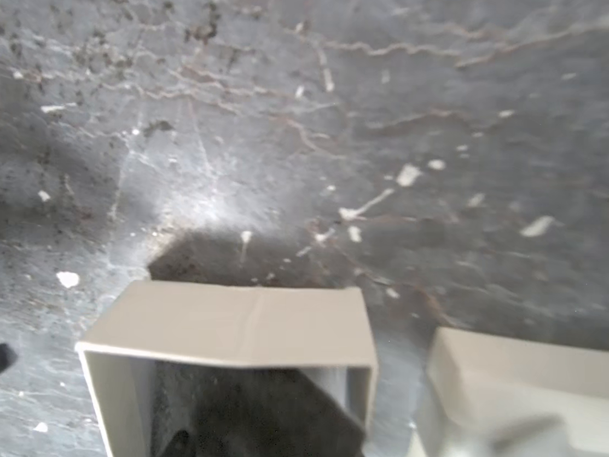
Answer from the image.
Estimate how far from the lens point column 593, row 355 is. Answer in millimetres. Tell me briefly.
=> Point column 593, row 355 sits 115 millimetres from the camera.
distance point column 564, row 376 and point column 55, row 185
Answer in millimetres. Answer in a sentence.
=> The real-world distance between point column 564, row 376 and point column 55, row 185 is approximately 155 millimetres.
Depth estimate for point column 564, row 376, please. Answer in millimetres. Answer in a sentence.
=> The camera sees point column 564, row 376 at a depth of 106 millimetres.
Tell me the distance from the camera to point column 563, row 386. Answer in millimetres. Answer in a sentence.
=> Looking through the camera, point column 563, row 386 is about 102 millimetres away.
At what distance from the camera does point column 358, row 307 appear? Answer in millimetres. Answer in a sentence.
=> Measured from the camera, point column 358, row 307 is 105 millimetres away.
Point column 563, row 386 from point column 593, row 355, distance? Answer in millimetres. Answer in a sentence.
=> Measured in 3D, the distance from point column 563, row 386 to point column 593, row 355 is 21 millimetres.
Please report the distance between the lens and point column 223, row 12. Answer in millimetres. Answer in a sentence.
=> The photo places point column 223, row 12 at a depth of 91 millimetres.
